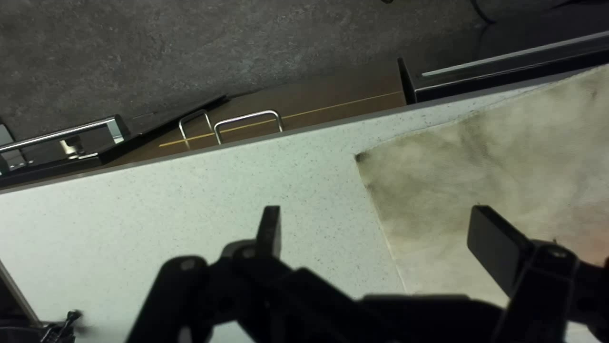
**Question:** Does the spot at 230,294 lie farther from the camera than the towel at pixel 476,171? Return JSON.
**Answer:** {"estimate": false}

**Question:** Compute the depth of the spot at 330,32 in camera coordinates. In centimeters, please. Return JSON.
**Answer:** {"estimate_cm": 120.0}

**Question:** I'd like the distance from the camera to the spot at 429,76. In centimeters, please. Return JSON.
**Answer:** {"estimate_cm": 45.4}

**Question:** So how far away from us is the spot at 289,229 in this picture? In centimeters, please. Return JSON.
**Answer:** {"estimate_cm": 43.9}

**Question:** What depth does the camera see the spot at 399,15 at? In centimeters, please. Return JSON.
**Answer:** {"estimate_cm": 113.3}

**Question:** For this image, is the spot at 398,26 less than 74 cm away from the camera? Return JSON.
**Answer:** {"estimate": false}

